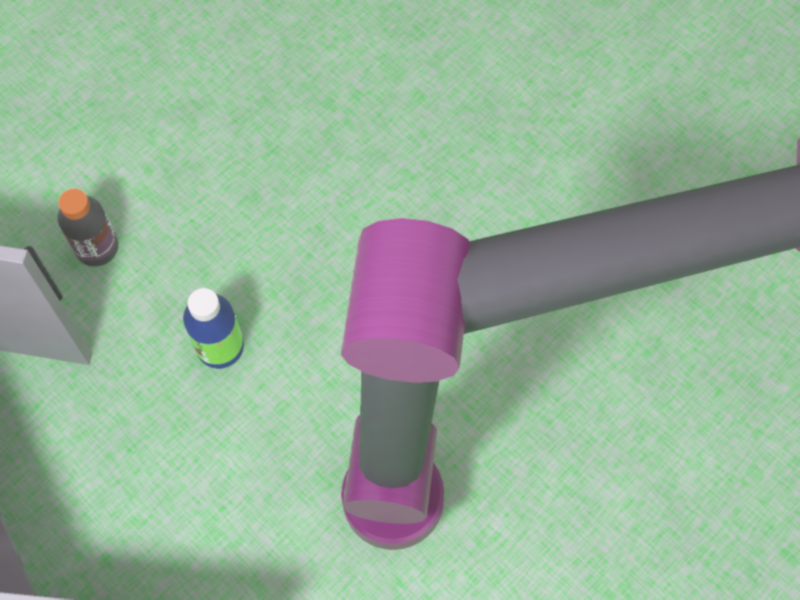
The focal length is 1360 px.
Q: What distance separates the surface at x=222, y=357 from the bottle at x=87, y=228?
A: 20 cm
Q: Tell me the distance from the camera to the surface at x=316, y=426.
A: 143 cm
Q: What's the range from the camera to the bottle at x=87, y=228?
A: 144 cm
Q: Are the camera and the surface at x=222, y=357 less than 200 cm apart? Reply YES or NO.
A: YES
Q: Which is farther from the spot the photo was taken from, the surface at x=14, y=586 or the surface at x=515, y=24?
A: the surface at x=515, y=24
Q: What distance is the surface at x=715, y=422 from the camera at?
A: 143 cm
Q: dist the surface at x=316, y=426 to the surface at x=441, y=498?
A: 16 cm
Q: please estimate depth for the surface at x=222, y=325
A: 138 cm
